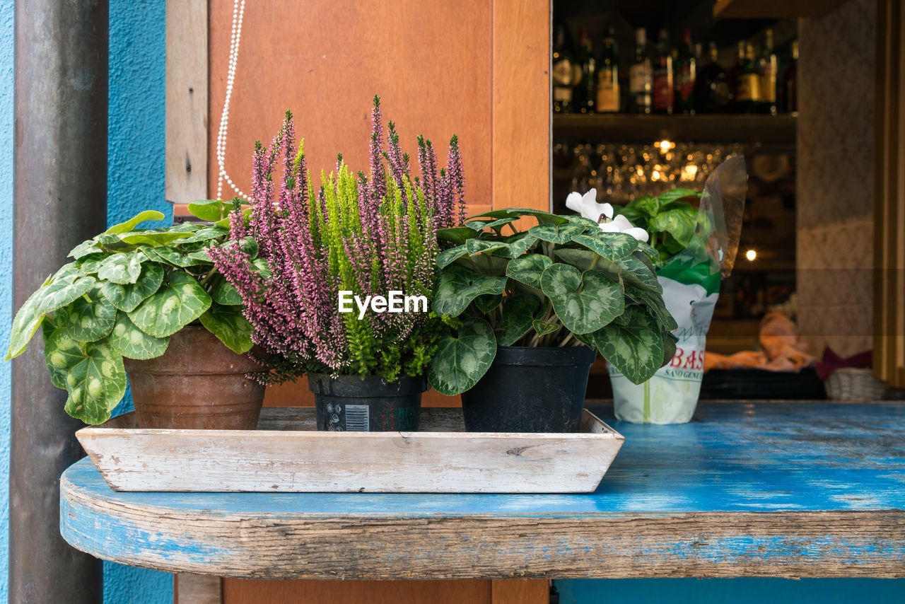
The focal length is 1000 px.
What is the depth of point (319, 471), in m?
0.820
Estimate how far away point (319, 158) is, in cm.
115.8
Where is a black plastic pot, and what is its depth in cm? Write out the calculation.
Location: (530, 390)
Opposite edges: (462, 412), (589, 370)
Size in pixels = √((589 − 462)² + (412 − 370)²) = 134 px
Actual size ≈ 11.5 cm
Distance = focal length × actual size ÷ size in pixels = 1000 × 11.5 ÷ 134 = 85.8 cm
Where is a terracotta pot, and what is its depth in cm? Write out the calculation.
Location: (196, 386)
Opposite edges: (129, 378), (262, 393)
Size in pixels = √((262 − 129)² + (393 − 378)²) = 134 px
Actual size ≈ 11.9 cm
Distance = focal length × actual size ÷ size in pixels = 1000 × 11.9 ÷ 134 = 88.8 cm
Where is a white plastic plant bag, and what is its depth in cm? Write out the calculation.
Location: (685, 289)
Opposite edges: (652, 423), (723, 162)
Size in pixels = √((723 − 652)² + (423 − 162)²) = 270 px
Actual size ≈ 32.2 cm
Distance = focal length × actual size ÷ size in pixels = 1000 × 32.2 ÷ 270 = 119.3 cm
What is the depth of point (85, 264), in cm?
86.8
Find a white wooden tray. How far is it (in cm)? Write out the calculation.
Location: (352, 456)
Opposite edges: (85, 448), (614, 456)
Size in pixels = √((614 − 85)² + (456 − 448)²) = 529 px
Actual size ≈ 43.4 cm
Distance = focal length × actual size ÷ size in pixels = 1000 × 43.4 ÷ 529 = 82.0 cm
